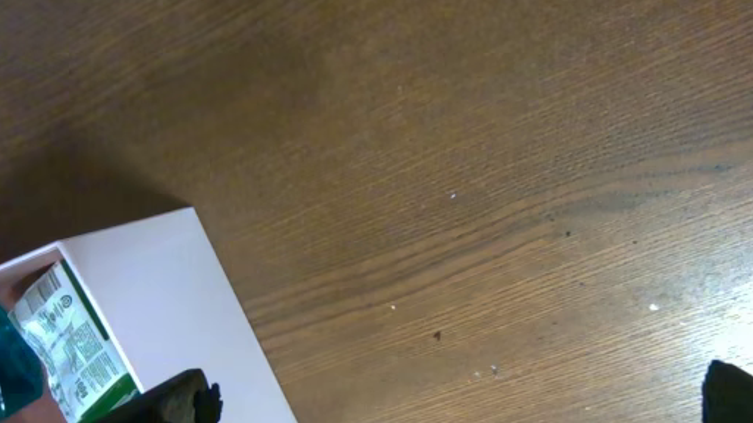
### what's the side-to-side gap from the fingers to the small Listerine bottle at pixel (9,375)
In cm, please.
Looks like 27.2cm left.

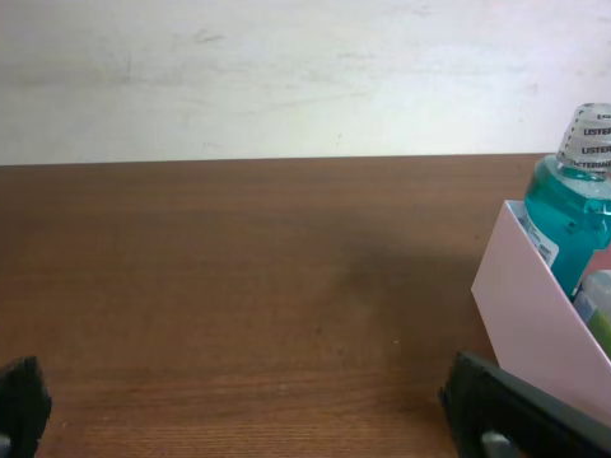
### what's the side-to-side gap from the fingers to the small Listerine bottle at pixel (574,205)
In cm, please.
Looks like 20.0cm right.

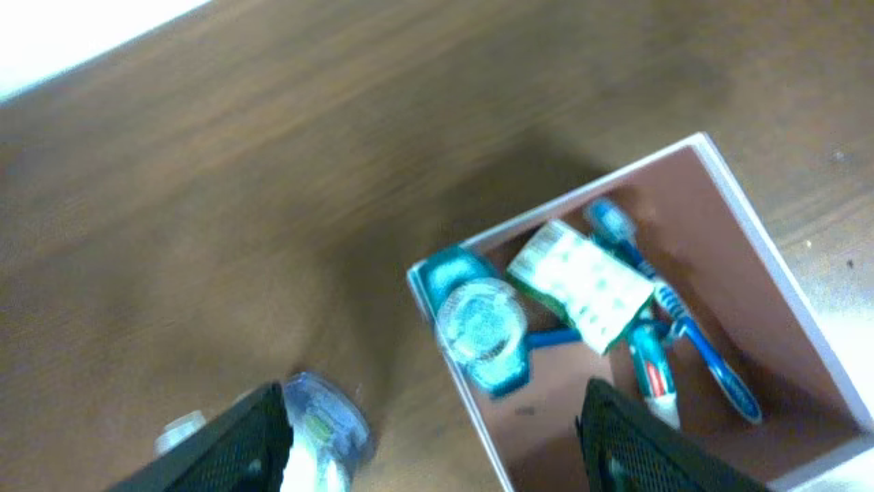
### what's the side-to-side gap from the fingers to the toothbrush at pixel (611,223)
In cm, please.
Looks like 12.4cm right.

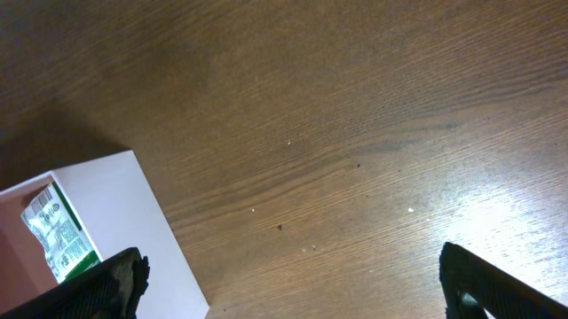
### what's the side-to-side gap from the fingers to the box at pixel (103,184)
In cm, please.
Looks like 14.6cm left.

